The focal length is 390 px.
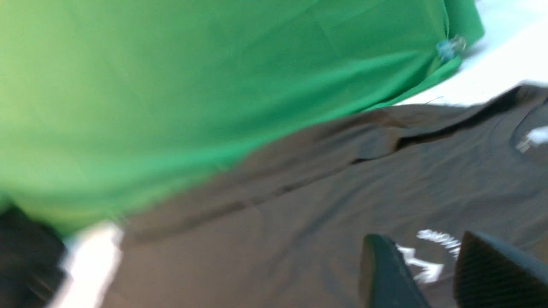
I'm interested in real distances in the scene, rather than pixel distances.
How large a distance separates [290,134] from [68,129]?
0.383 metres

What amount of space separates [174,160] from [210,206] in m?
0.150

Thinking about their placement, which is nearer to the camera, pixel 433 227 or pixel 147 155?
pixel 433 227

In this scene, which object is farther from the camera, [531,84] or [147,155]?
[147,155]

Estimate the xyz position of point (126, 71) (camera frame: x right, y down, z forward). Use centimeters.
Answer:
(-24.8, -14.4, 62.4)

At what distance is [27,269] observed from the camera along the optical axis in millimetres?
635

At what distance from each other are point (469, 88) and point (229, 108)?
14.80 inches

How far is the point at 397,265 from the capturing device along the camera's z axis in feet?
0.281

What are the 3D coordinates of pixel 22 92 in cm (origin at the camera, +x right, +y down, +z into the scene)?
(-42.4, -11.2, 63.5)

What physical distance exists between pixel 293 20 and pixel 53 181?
52.2 cm

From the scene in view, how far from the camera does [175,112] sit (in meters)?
0.663

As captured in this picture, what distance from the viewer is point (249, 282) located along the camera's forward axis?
0.426 m

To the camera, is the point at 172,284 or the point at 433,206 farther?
the point at 172,284

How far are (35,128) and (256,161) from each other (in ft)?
1.259

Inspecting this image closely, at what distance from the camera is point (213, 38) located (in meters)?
0.597

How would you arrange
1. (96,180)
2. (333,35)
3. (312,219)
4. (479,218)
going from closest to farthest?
1. (479,218)
2. (312,219)
3. (333,35)
4. (96,180)

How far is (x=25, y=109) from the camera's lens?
2.136 feet

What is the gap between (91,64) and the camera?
0.616 metres

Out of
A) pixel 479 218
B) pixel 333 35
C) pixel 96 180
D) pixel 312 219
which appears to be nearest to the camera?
pixel 479 218

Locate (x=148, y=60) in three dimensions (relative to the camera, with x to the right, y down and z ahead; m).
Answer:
(-0.211, -0.159, 0.615)

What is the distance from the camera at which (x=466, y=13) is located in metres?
0.598

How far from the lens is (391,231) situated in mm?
396

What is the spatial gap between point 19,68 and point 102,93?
0.125 metres
